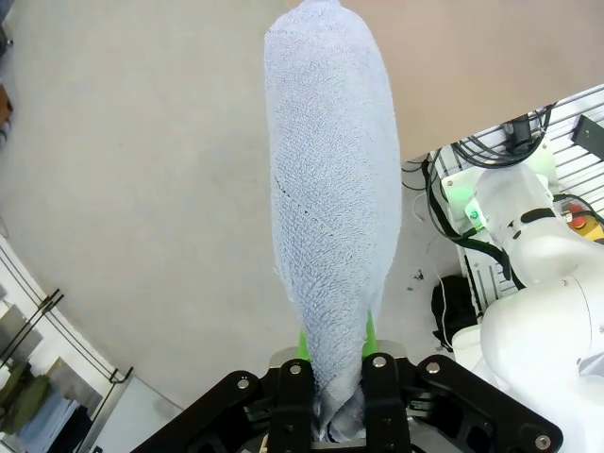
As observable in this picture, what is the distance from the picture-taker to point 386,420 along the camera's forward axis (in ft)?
0.267

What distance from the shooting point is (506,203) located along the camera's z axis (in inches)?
19.06

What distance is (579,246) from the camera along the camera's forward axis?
0.333m

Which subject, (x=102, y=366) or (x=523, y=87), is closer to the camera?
(x=523, y=87)

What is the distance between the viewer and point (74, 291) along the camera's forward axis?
2.411 metres

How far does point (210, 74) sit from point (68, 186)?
49.07 inches

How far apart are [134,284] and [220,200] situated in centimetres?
104.4

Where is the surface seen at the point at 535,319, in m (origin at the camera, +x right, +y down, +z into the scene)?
(0.260, 0.098, 0.307)

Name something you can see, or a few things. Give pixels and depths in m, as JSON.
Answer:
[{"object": "blue towel", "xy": [330, 208], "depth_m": 0.138}]

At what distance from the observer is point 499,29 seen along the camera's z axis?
1.101ft

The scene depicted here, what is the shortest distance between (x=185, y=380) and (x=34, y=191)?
2033 mm

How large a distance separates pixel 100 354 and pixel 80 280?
3.612 ft

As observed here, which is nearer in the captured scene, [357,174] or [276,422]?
[276,422]

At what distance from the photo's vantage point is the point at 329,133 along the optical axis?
0.150 m

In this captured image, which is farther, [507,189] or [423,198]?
[423,198]

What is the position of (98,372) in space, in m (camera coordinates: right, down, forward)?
(-1.973, 1.385, 2.749)

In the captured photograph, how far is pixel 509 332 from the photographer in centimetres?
31.4

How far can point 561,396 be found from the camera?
273 mm
